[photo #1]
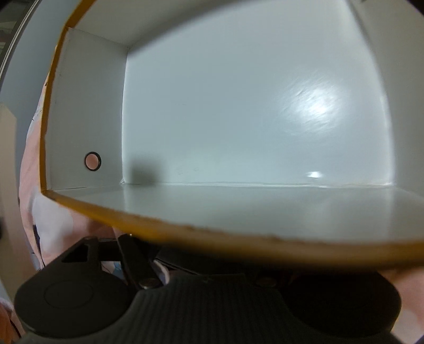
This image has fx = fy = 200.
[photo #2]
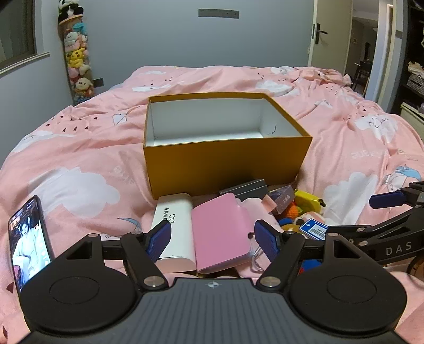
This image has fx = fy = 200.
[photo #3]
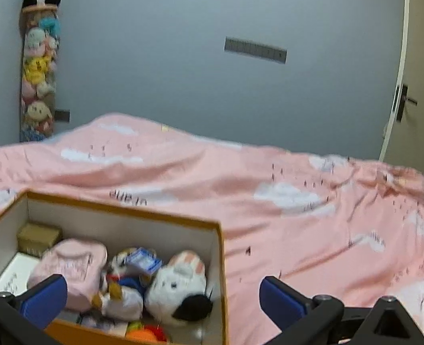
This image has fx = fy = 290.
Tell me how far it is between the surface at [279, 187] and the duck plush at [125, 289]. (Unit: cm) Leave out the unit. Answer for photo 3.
47.6

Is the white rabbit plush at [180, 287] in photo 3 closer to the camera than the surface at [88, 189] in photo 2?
no

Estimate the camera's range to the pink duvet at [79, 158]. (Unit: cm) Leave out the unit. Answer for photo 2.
27.2

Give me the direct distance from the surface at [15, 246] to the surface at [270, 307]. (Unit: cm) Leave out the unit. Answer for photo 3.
35.4

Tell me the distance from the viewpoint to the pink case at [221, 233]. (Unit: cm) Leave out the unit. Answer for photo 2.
22.3

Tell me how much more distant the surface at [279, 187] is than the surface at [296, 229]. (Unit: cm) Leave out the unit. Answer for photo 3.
13.2

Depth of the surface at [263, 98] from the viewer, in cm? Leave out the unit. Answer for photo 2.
45.8

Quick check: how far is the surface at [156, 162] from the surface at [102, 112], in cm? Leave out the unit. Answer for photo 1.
8.9

